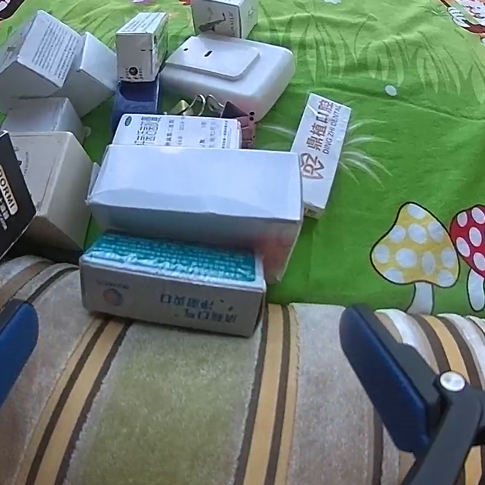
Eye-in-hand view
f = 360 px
Of two statements, 'the striped cushion at column 146, row 457 is left of the centre' and 'the striped cushion at column 146, row 457 is right of the centre', which is false, the second or the first?
the second
To get the striped cushion at column 146, row 457 more centred, should the arm rotate the camera a bit left?
yes
